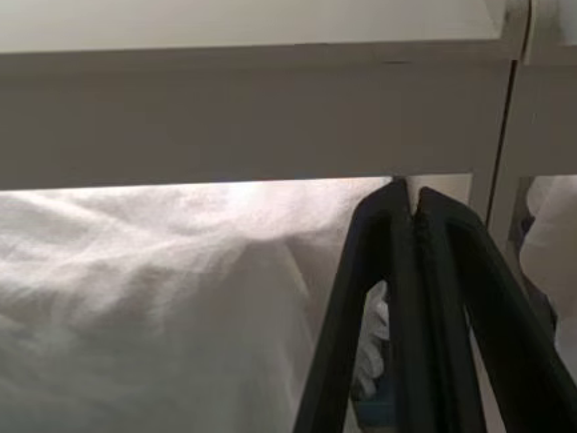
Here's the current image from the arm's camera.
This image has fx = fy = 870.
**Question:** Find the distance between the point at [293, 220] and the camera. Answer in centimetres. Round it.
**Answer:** 78 centimetres.

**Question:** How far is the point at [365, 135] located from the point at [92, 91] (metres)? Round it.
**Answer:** 0.16 metres.

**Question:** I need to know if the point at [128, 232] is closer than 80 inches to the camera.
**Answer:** Yes.

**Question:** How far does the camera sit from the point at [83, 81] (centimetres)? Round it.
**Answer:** 50 centimetres.

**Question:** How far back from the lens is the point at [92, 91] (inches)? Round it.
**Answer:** 20 inches.

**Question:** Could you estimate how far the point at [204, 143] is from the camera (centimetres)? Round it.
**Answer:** 53 centimetres.

